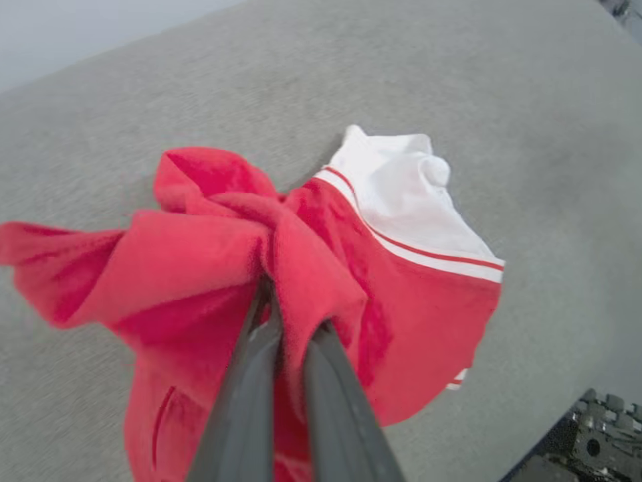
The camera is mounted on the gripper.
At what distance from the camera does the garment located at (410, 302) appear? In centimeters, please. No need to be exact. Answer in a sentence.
By my estimate, the garment located at (410, 302) is 23 centimeters from the camera.
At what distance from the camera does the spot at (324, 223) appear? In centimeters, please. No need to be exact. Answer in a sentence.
By my estimate, the spot at (324, 223) is 22 centimeters from the camera.
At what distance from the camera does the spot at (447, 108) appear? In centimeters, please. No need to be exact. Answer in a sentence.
By my estimate, the spot at (447, 108) is 32 centimeters from the camera.
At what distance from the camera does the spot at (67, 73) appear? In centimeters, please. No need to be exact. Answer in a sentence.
By my estimate, the spot at (67, 73) is 27 centimeters from the camera.
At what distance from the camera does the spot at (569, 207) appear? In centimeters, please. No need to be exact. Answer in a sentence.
By my estimate, the spot at (569, 207) is 33 centimeters from the camera.
